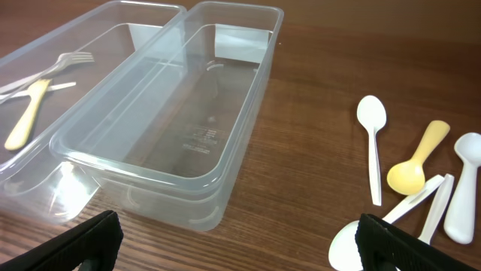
Compute the distance along the gripper's forward axis from the finger tips to the yellow spoon @ column 406, row 180. No need to be exact. Use a full sentence.
The forward distance from the fingertips along the approach axis to the yellow spoon @ column 406, row 180 is 145 millimeters.
The white plastic fork @ column 69, row 59 right of the gripper? Return a boolean.
false
The container @ column 155, row 138 on the left side of the tool? Return a boolean.
true
